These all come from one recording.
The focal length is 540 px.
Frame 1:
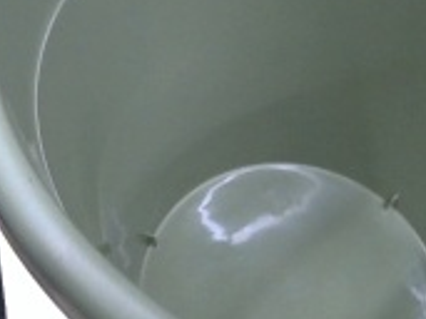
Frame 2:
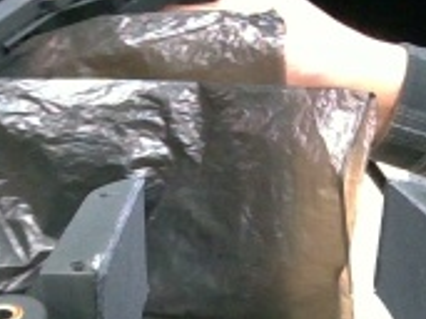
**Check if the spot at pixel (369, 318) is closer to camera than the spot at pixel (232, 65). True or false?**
False.

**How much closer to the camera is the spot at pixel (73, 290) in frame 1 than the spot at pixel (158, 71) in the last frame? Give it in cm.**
10.5 cm.

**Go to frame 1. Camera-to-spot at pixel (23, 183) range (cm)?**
9.1 cm.

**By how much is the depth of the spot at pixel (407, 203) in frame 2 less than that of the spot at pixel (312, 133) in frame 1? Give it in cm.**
13.2 cm.

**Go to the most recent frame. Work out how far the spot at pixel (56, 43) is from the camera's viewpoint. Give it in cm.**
21.2 cm.

